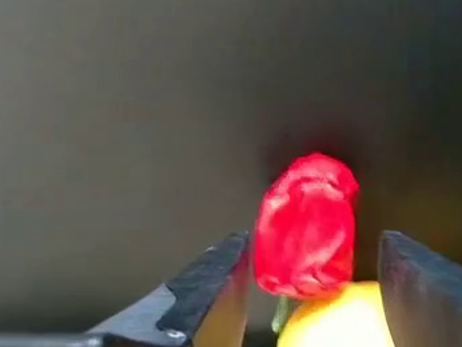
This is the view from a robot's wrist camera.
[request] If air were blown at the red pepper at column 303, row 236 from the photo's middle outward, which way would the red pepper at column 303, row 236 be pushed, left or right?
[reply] right
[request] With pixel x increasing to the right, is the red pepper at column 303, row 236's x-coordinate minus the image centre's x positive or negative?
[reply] positive
